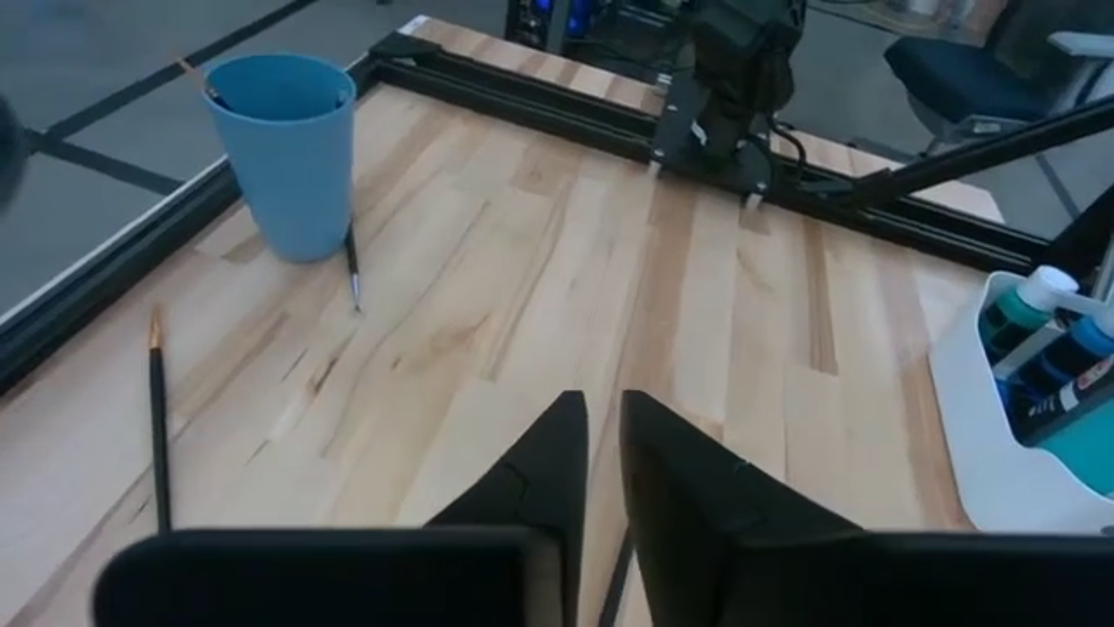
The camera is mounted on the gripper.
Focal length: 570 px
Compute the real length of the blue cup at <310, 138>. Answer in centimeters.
13.1
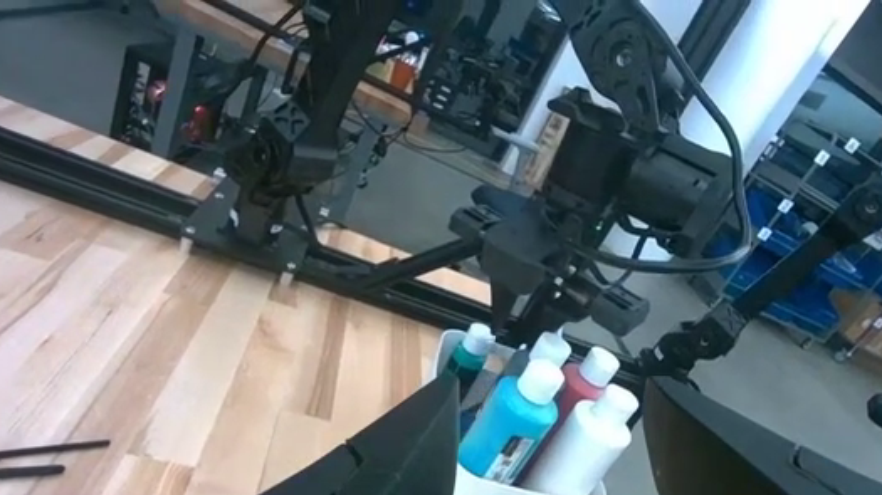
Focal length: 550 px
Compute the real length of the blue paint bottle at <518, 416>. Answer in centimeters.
9.8
